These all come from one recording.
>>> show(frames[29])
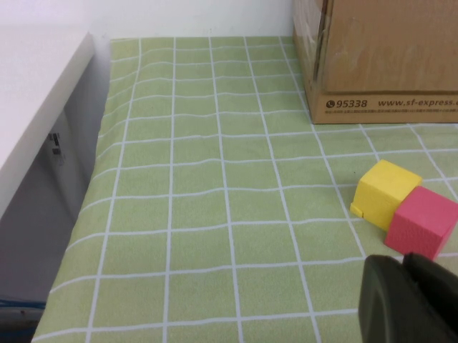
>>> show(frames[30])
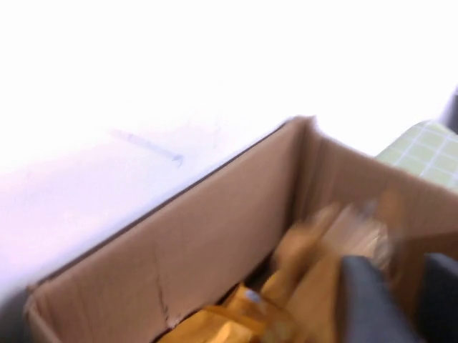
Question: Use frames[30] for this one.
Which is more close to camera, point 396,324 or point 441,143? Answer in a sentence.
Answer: Between point 441,143 and point 396,324, the nearer to the camera turns out to be point 396,324.

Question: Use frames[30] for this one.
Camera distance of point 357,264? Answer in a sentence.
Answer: The range from the camera to point 357,264 is 10.3 cm.

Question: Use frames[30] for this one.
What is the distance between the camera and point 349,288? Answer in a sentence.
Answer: The camera depth at point 349,288 is 9.4 cm.

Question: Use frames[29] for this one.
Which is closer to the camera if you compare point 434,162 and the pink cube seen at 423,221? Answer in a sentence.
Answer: Of point 434,162 and the pink cube seen at 423,221, the camera is closer to the pink cube seen at 423,221.

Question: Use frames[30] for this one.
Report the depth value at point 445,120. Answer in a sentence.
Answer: Measured from the camera, point 445,120 is 88.5 cm away.

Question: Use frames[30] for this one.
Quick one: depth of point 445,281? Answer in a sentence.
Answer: The estimated depth of point 445,281 from the camera is 10.1 cm.

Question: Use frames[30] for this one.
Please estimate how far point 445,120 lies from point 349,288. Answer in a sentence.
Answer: Point 445,120 and point 349,288 sit about 90.5 cm from each other.

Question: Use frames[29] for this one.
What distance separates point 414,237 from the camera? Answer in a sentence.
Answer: Point 414,237 has a depth from the camera of 31.1 cm.

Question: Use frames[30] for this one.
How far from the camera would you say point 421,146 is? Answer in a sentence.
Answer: The camera depth at point 421,146 is 77.7 cm.

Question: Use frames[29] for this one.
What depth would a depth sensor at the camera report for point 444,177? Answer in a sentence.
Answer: Point 444,177 sits 39.1 cm from the camera.

